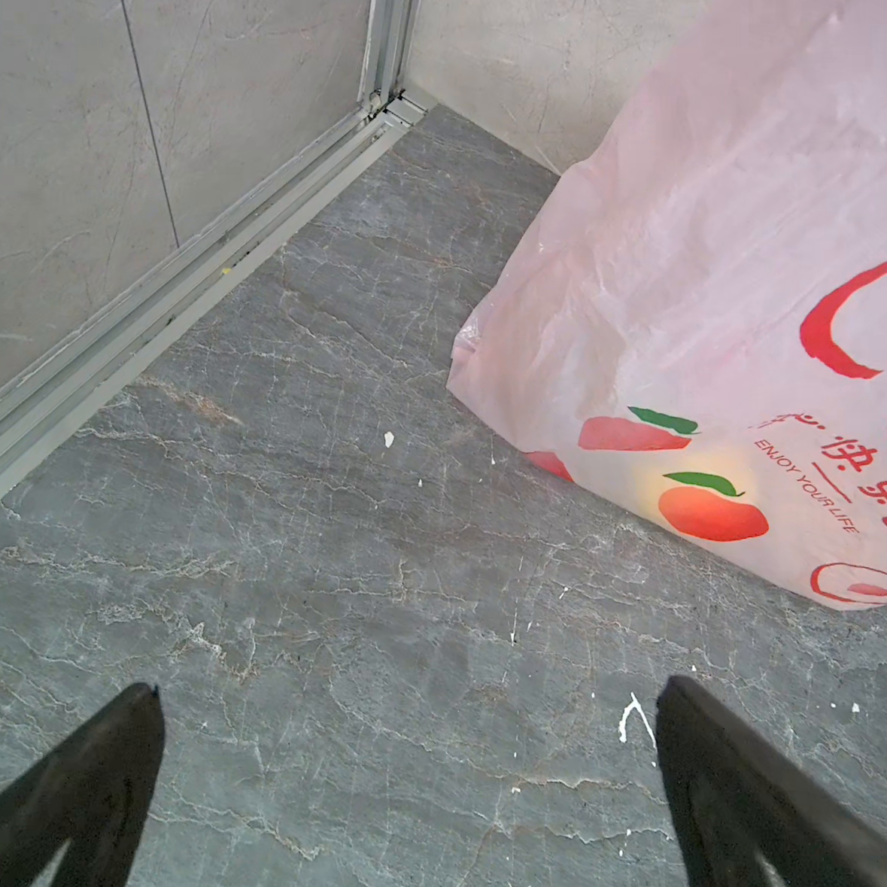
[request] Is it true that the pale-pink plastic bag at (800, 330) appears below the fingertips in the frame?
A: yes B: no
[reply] B
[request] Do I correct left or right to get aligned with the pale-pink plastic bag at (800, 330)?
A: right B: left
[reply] A
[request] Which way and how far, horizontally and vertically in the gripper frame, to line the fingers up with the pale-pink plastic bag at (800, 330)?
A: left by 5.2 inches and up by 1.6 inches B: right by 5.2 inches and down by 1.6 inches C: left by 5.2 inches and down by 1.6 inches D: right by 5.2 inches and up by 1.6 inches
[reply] D
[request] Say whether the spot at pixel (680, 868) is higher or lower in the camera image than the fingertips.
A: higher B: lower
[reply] B
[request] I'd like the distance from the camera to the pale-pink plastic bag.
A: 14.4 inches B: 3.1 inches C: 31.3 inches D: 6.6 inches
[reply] D
